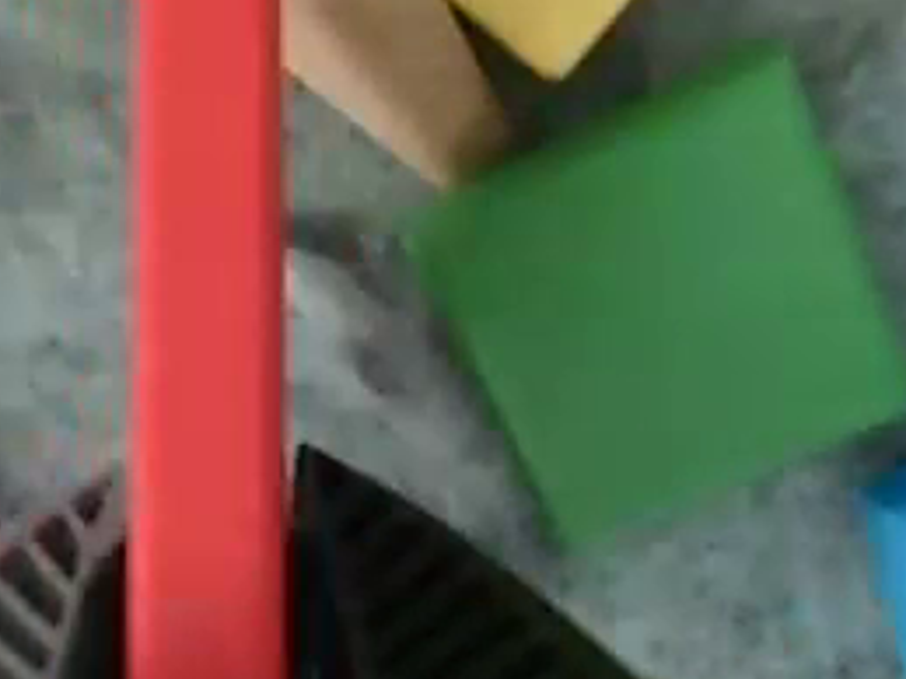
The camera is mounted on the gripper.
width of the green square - 1.4in
